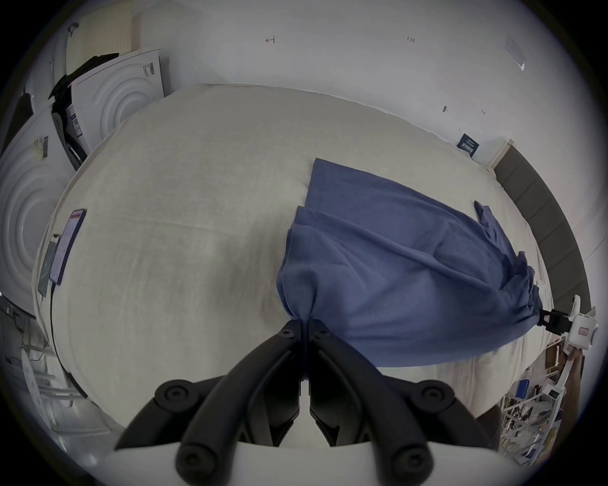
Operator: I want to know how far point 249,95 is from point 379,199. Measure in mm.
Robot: 610
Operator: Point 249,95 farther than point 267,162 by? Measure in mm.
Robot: 209
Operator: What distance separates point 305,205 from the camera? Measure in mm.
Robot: 245
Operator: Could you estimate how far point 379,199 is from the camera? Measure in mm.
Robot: 271
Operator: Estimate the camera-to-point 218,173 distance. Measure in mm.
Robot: 253
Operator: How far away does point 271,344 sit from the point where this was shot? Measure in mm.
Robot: 77
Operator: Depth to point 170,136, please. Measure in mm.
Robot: 297
